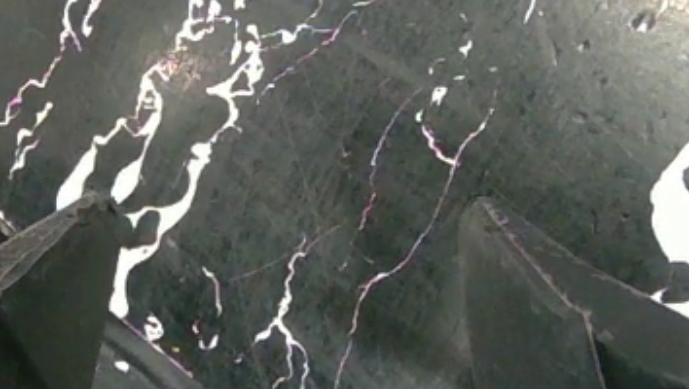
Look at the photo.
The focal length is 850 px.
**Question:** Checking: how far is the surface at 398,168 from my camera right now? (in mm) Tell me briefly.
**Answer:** The surface at 398,168 is at a depth of 215 mm.

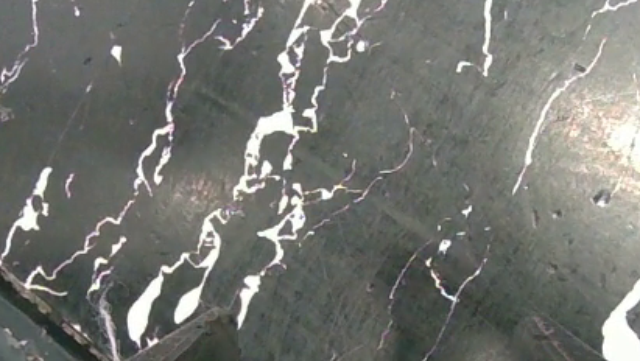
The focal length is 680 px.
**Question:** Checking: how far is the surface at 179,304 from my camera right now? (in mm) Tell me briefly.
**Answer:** The surface at 179,304 is at a depth of 249 mm.

